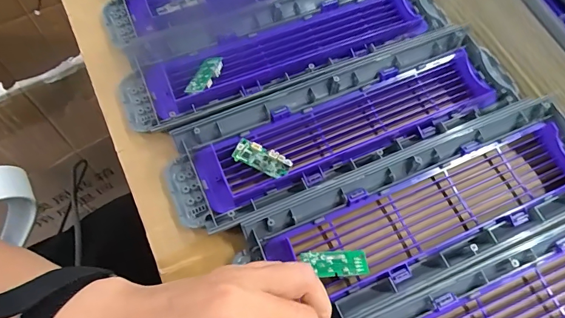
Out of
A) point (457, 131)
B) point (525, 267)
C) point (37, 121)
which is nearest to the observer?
point (525, 267)

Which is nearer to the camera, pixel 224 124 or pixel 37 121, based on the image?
pixel 224 124

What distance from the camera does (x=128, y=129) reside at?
0.314 metres

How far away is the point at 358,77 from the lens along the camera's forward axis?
335 millimetres

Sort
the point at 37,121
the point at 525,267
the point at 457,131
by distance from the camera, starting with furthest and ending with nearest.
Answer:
the point at 37,121 > the point at 457,131 > the point at 525,267

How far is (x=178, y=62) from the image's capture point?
1.092 ft

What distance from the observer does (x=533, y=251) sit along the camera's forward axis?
0.934 feet

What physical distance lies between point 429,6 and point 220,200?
10.58 inches

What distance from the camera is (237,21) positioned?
0.344m

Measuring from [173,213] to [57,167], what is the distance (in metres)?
0.560

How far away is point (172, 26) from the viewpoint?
1.091 ft

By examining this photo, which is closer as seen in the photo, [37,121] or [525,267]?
[525,267]

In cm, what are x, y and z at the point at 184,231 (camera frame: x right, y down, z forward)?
(-7.2, 5.3, 29.1)

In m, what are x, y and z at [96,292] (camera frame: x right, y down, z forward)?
(-0.105, 0.075, 0.221)

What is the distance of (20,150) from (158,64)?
19.03 inches

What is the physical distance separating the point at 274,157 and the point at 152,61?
0.133 metres

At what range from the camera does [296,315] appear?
0.650ft

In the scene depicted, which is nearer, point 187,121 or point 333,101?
point 187,121

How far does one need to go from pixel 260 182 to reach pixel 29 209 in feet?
1.088

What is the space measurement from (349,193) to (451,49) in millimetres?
168

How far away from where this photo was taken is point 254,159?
0.302m

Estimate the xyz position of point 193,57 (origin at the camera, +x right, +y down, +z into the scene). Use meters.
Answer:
(-0.075, -0.086, 0.335)

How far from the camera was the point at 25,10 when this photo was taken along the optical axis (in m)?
0.836
